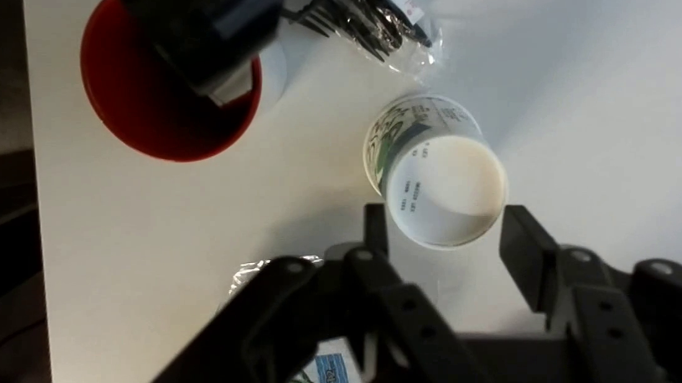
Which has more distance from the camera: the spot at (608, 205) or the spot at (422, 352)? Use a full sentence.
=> In terms of distance to the camera, between the spot at (422, 352) and the spot at (608, 205) the larger belongs to the spot at (608, 205).
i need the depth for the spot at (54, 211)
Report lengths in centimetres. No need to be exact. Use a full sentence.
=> The range from the camera to the spot at (54, 211) is 37 cm.
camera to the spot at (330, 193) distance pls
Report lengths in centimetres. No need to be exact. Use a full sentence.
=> The distance between the camera and the spot at (330, 193) comes out to 35 cm.
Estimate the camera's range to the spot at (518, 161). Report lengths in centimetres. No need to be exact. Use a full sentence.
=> From the viewpoint of this photo, the spot at (518, 161) is 34 cm away.
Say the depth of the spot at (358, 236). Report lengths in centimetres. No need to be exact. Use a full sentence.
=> The distance between the camera and the spot at (358, 236) comes out to 36 cm.
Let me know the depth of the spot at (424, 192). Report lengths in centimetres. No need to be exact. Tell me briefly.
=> The depth at the spot at (424, 192) is 17 cm.
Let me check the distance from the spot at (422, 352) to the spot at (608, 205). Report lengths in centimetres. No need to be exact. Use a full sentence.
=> Measured in 3D, the distance from the spot at (422, 352) to the spot at (608, 205) is 32 cm.
